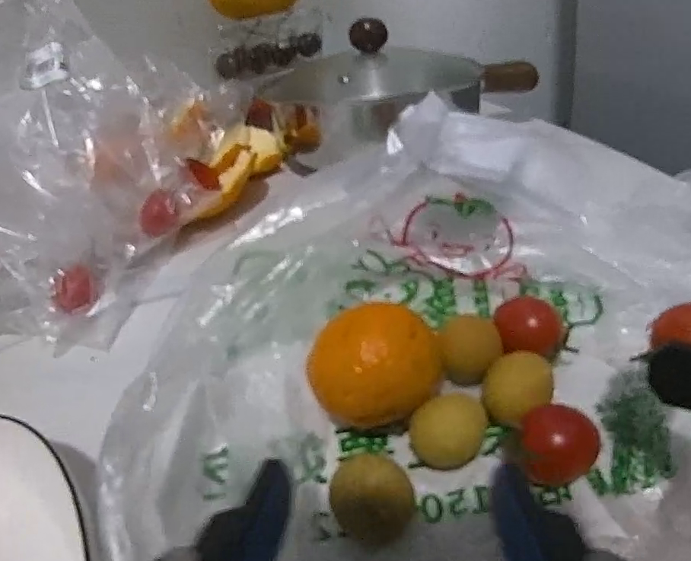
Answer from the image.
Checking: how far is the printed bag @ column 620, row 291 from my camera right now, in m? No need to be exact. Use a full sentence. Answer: The printed bag @ column 620, row 291 has a depth from the camera of 0.19 metres.
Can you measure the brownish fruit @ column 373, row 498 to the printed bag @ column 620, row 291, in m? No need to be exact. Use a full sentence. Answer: The Euclidean distance from the brownish fruit @ column 373, row 498 to the printed bag @ column 620, row 291 measures 0.15 metres.
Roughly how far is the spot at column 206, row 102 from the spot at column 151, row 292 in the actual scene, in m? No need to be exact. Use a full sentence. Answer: distance from the spot at column 206, row 102 to the spot at column 151, row 292 is roughly 0.19 metres
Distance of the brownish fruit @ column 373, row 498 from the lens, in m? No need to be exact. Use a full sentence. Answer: The z-distance from the camera to the brownish fruit @ column 373, row 498 is 0.12 metres.
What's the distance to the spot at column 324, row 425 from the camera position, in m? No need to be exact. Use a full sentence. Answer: Seen from the camera, the spot at column 324, row 425 lies at a depth of 0.16 metres.
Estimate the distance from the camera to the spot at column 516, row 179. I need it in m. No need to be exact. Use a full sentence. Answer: Measured from the camera, the spot at column 516, row 179 is 0.19 metres away.
